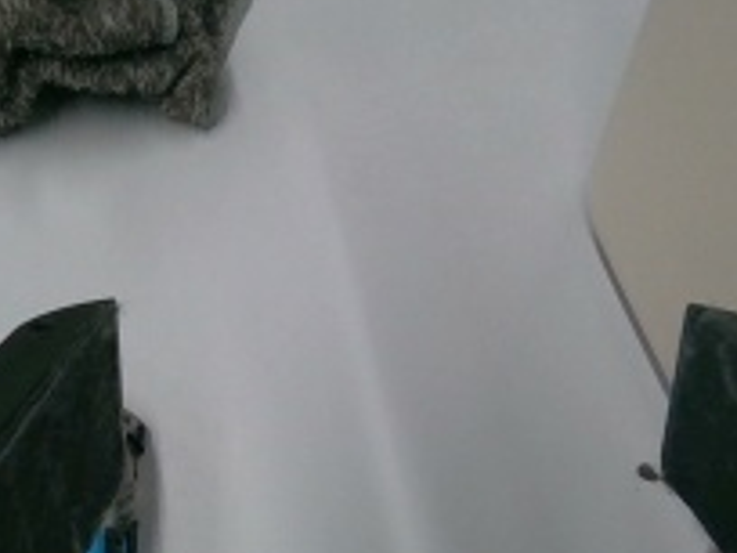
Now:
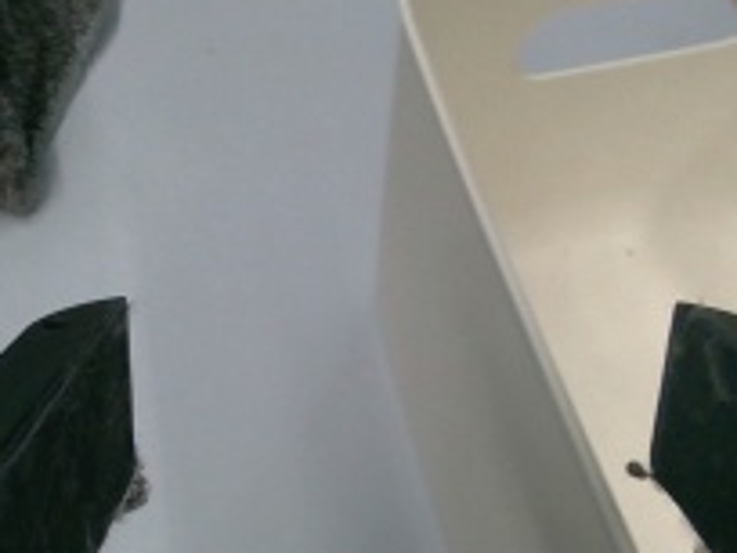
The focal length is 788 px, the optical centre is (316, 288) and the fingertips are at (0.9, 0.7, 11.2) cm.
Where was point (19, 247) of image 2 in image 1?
[203, 159]
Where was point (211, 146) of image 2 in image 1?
[385, 65]
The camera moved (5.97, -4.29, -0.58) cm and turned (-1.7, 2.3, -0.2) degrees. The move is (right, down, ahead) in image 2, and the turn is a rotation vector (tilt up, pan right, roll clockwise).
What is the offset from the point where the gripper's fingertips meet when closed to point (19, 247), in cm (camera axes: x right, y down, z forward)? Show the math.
In image 1: (203, 159)
Lens distortion: small
With the camera's turn undone = (203, 159) rotated by (1.7, -2.3, 0.2) degrees = (170, 133)
Shift in x = 170 - 19 = 151 px
Pixels from centre = 170 - 316 = -146 px
Depth = (focal length * move right - pixels from centre * move ahead) / shift = (788 * 5.97 - (-146) * (-0.58)) / 151 = (4704.36 - 84.68) / 151 = 4619.68 / 151 = 30.6 cm
Right of the camera = (x - centre x) * depth / focal length = (19 - 316) * 30.6 / 788 = -11.5 cm
Down from the camera = (y - centre y) * depth / focal length = (247 - 288) * 30.6 / 788 = -1.6 cm
From the fingertips = (right, down, depth) - fingertips = (-11.5, -1.6, 30.6) - (0.9, 0.7, 11.2) = (-12.4, -2.3, 19.4) cm
Is that point where the fingertips would close? no
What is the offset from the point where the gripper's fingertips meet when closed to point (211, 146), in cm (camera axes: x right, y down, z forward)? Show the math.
In image 1: (385, 65)
Lens distortion: small
With the camera's turn undone = (385, 65) rotated by (1.7, -2.3, 0.2) degrees = (355, 40)
Shift in x = 355 - 211 = 144 px
Pixels from centre = 355 - 316 = 39 px
Depth = (focal length * move right - pixels from centre * move ahead) / shift = (788 * 5.97 - 39 * (-0.58)) / 144 = (4704.36 - (-22.62)) / 144 = 4726.98 / 144 = 32.8 cm
Right of the camera = (x - centre x) * depth / focal length = (211 - 316) * 32.8 / 788 = -4.4 cm
Down from the camera = (y - centre y) * depth / focal length = (146 - 288) * 32.8 / 788 = -5.9 cm
From the fingertips = (right, down, depth) - fingertips = (-4.4, -5.9, 32.8) - (0.9, 0.7, 11.2) = (-5.3, -6.6, 21.6) cm
Is that point where the fingertips would close? no
